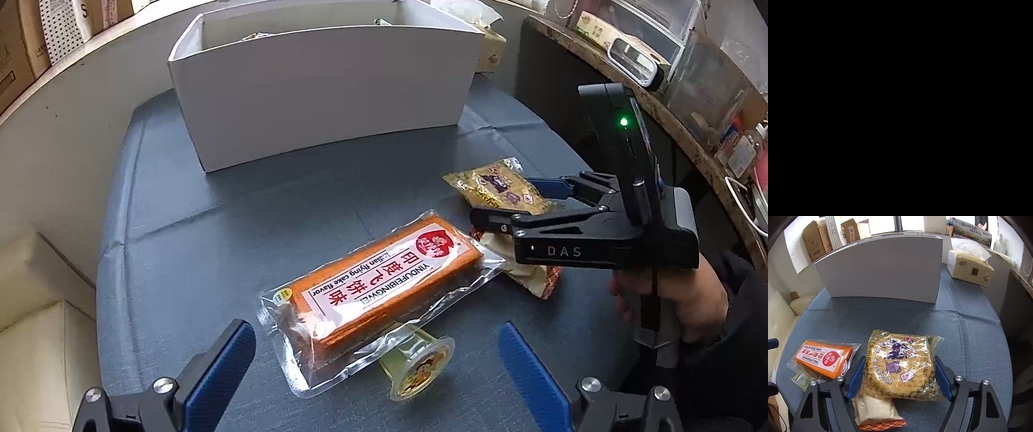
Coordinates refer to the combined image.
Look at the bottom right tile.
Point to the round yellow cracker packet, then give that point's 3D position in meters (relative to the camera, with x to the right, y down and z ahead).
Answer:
(900, 367), at (0.002, 0.036, 0.098)

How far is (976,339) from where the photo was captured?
0.130 metres

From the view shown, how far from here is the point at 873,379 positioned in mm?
91

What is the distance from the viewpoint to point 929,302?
7.11 inches

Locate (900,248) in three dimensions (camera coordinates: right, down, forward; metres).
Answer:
(0.003, -0.117, 0.111)

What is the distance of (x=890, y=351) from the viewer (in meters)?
0.111

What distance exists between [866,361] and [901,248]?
0.156 m

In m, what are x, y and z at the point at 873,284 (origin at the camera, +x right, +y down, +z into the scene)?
(-0.049, -0.090, 0.180)

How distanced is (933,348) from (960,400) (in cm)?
7.5

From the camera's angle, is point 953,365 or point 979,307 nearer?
point 953,365

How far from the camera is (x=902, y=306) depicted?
0.599ft

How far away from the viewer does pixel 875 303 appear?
0.196m

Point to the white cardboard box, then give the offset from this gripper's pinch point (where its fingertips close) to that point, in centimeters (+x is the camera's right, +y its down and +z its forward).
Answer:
(882, 269), offset (-2.8, -14.0, 1.8)

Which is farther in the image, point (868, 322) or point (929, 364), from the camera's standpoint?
point (868, 322)

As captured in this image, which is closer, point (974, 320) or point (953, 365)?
point (953, 365)

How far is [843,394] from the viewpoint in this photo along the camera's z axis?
5.7 centimetres

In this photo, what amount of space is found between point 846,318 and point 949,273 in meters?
0.318

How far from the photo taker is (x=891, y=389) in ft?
0.277

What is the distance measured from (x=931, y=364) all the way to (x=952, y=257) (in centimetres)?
30.0
